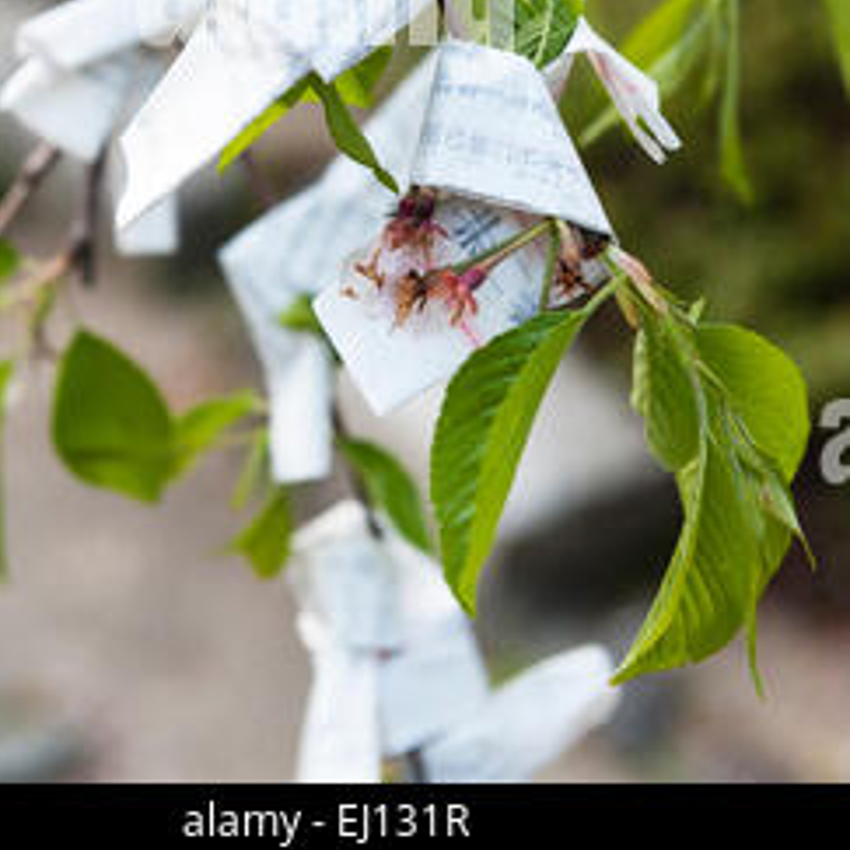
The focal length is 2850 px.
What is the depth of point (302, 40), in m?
0.49
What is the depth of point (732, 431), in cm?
52.1
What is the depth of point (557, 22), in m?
0.53
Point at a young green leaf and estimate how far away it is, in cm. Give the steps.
Pixel: (491, 438)
Edge pixels: (449, 582), (536, 316)
Apparent span = √((536 - 449)² + (582 - 316)²) = 280 px
Actual span ≈ 5.1 cm
Depth = focal length × actual span / apparent span = 2850 × 5.1 / 280 = 51.9 cm
